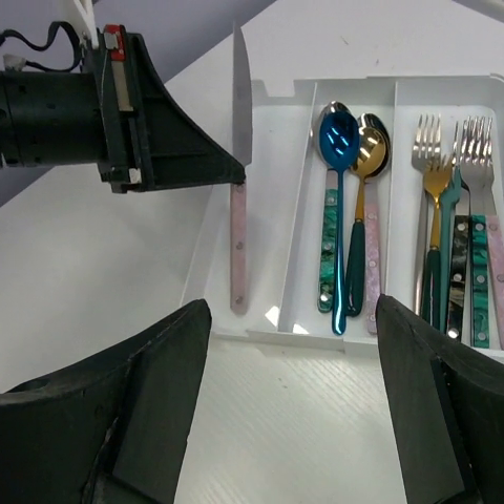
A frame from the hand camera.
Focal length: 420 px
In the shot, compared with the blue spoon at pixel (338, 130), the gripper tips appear lower.
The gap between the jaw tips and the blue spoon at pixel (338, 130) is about 0.27 m.
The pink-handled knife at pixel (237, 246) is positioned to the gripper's left.
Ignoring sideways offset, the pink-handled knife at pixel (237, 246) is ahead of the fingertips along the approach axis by 0.16 m.
